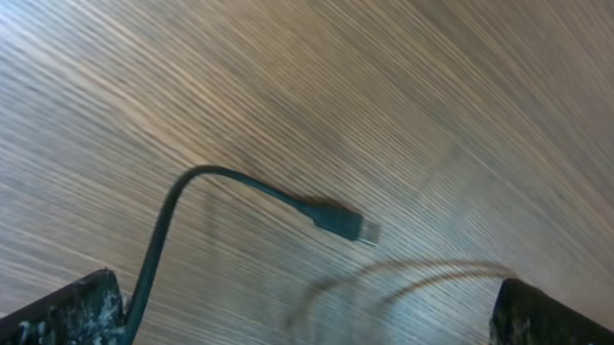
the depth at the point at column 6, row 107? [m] about 0.157 metres
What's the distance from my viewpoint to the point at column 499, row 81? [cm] about 24.5 centimetres
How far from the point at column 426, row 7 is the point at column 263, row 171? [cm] about 12.9 centimetres
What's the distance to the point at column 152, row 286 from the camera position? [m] about 0.194 metres
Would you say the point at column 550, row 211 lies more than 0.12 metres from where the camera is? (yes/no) yes
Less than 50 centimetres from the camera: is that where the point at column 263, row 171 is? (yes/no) yes
